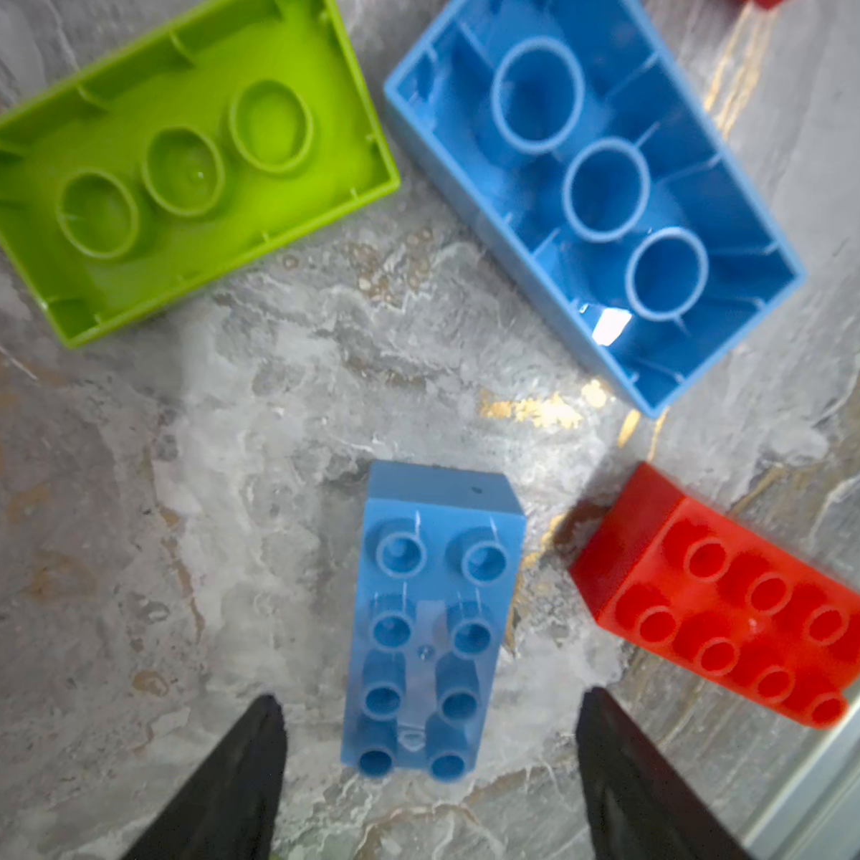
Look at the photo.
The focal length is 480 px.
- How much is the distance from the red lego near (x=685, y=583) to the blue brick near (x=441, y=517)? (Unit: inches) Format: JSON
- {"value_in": 2.1}
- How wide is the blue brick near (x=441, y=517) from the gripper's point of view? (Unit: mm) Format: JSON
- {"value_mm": 29}
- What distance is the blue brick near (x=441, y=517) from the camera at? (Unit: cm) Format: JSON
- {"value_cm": 9.1}
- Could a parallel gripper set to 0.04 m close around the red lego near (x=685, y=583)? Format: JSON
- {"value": true}
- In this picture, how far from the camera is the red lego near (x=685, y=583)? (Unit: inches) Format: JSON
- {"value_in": 3.9}
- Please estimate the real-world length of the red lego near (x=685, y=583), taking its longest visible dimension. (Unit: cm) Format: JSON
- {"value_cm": 6.6}
